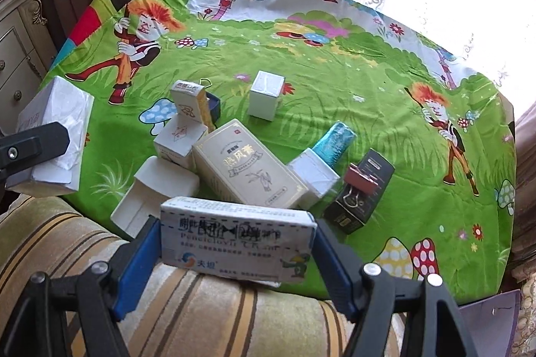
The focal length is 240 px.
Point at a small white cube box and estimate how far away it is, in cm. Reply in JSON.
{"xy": [266, 99], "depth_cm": 26.6}
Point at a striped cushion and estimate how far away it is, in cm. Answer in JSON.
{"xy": [195, 326], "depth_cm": 11.6}
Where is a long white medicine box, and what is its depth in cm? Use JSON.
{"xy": [233, 241], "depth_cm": 10.2}
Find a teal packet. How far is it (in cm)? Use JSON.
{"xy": [333, 145], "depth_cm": 24.2}
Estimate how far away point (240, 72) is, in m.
0.341
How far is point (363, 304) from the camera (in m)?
0.058
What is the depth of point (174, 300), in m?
0.131
